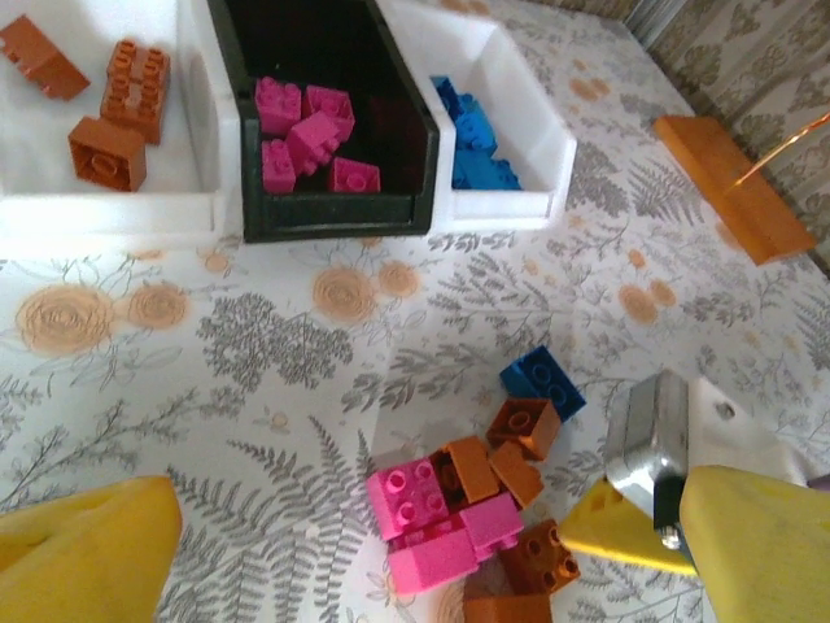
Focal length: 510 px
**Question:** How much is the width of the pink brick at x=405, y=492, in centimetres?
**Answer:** 3.5 centimeters

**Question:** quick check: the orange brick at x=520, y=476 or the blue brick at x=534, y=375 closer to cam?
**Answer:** the orange brick

